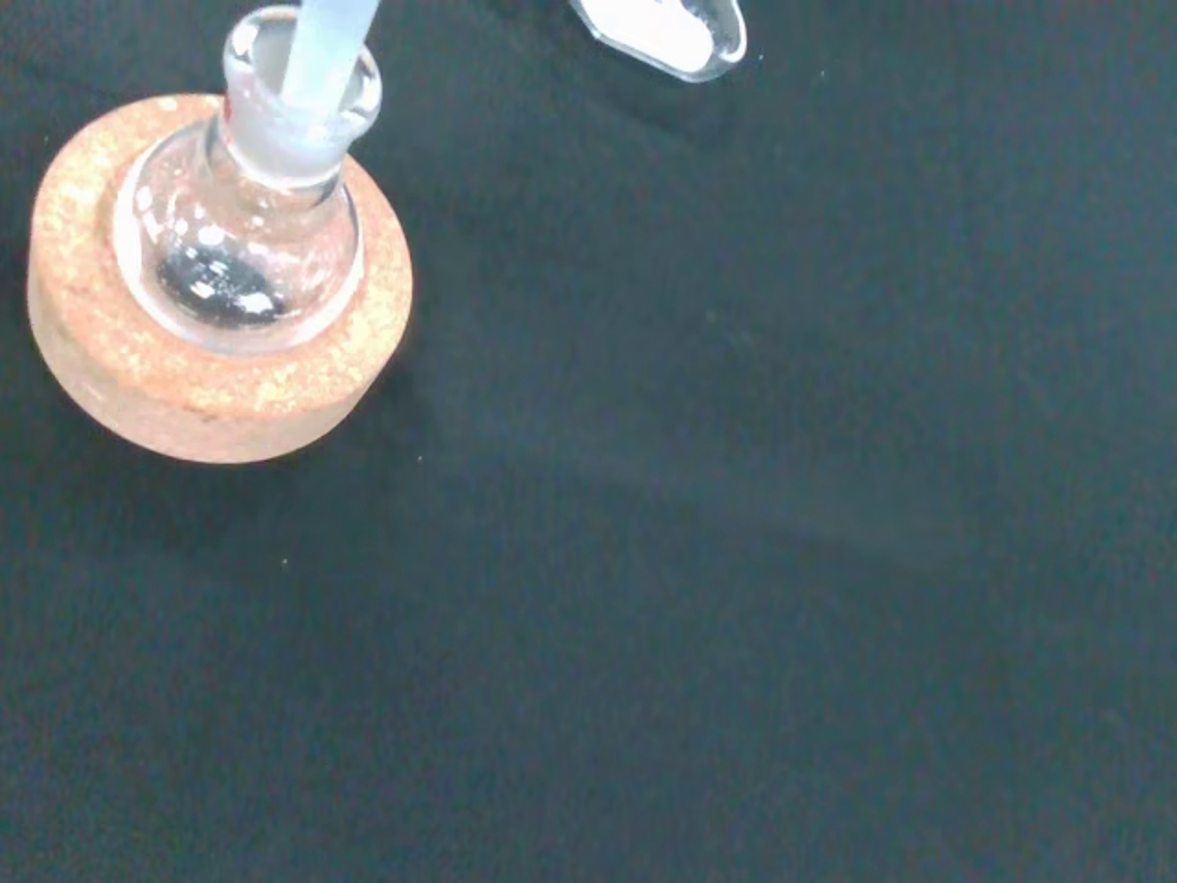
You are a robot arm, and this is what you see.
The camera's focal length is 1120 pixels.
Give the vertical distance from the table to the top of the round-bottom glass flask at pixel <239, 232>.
It reaches 9.0 cm.
